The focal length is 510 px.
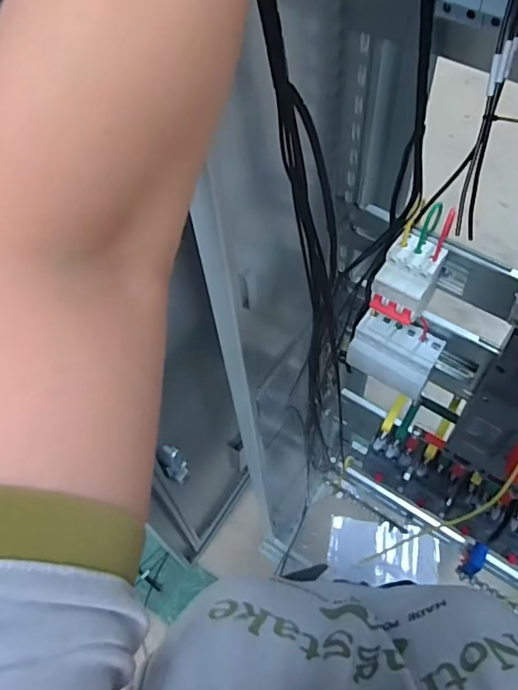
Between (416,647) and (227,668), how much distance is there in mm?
102

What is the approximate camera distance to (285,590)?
0.303m

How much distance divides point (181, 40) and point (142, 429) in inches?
5.31

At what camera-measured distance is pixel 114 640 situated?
6.63 inches

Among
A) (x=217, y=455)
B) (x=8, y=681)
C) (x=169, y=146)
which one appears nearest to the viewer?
(x=8, y=681)

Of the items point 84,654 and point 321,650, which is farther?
point 321,650

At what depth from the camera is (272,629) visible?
260 mm

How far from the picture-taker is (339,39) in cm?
44.2

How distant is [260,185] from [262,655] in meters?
0.356

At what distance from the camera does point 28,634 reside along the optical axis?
0.147 metres

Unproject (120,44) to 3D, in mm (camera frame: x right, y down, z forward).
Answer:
(-40, -92, 157)

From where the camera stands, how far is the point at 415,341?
0.637 m

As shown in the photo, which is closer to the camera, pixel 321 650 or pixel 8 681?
pixel 8 681

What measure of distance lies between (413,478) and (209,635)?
688 mm

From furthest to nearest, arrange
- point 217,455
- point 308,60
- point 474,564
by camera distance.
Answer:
1. point 217,455
2. point 474,564
3. point 308,60

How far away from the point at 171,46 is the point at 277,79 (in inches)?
6.53

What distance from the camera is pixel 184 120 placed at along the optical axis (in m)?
0.187

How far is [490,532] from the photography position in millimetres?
814

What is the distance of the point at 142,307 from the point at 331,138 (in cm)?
40.3

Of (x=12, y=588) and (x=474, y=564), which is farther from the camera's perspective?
(x=474, y=564)

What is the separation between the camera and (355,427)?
98.4cm

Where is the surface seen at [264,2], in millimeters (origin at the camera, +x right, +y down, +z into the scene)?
(6, -196, 279)

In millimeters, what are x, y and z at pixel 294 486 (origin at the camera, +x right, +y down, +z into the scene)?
(103, 324, 1244)
